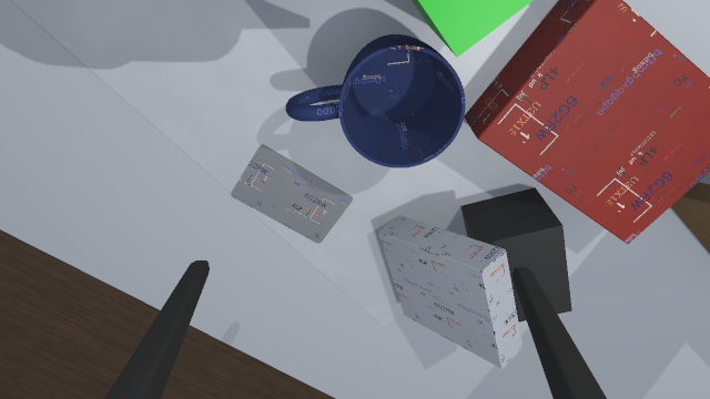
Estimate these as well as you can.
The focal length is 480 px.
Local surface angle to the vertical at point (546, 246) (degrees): 90
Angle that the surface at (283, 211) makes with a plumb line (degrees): 90
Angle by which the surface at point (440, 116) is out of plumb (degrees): 4
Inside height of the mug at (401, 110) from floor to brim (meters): 0.072
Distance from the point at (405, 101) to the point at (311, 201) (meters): 0.111
